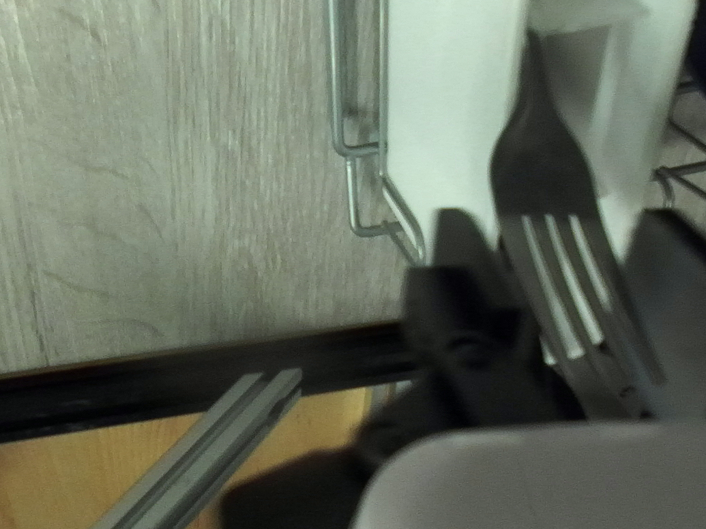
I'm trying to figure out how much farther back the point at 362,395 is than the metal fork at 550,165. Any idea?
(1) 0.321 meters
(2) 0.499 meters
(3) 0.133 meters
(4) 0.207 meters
4

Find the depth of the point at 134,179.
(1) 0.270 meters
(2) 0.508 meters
1

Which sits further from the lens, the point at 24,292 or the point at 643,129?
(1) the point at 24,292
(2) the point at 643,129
1

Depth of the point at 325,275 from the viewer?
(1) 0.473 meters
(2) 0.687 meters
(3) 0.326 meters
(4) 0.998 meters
3

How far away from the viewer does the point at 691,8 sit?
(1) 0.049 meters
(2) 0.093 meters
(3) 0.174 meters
3

